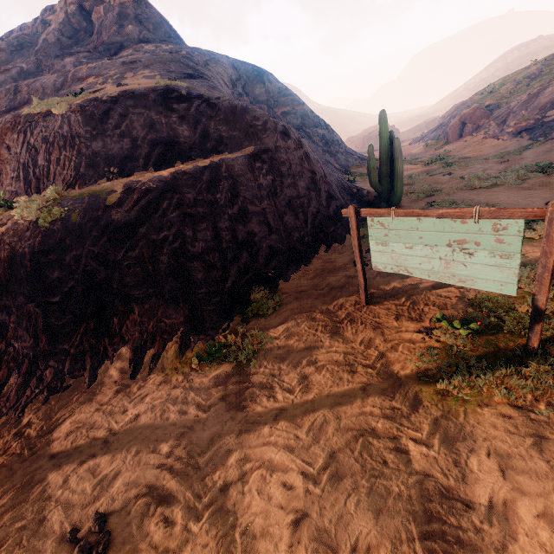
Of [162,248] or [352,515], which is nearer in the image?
[352,515]

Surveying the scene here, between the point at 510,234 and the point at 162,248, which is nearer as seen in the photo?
the point at 510,234

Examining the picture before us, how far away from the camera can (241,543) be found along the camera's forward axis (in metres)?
2.83

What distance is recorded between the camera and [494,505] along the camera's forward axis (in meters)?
2.70

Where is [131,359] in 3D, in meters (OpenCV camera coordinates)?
(-2.97, 1.69, 5.65)

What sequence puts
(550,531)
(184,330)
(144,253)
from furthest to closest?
(144,253)
(184,330)
(550,531)

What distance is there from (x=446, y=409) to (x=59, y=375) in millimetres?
6801

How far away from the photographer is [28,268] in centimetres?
617

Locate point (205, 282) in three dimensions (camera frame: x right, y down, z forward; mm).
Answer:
(-1736, 137, 6734)

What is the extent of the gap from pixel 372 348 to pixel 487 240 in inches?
96.9

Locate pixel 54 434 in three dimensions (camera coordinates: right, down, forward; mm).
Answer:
(-3645, 2579, 4547)

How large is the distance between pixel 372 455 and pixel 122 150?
1094 cm

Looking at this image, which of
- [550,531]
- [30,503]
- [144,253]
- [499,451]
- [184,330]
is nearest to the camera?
[550,531]

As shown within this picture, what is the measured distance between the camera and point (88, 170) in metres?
8.98

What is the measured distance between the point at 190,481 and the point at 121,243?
17.5 feet

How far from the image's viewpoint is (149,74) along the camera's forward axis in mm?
15461

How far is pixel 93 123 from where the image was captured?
9453mm

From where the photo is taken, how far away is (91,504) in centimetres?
338

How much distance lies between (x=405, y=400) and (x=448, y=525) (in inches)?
56.9

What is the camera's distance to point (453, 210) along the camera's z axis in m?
4.16

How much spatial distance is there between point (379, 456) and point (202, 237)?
236 inches

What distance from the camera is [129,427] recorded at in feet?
14.2

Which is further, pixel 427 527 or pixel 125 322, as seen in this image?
pixel 125 322
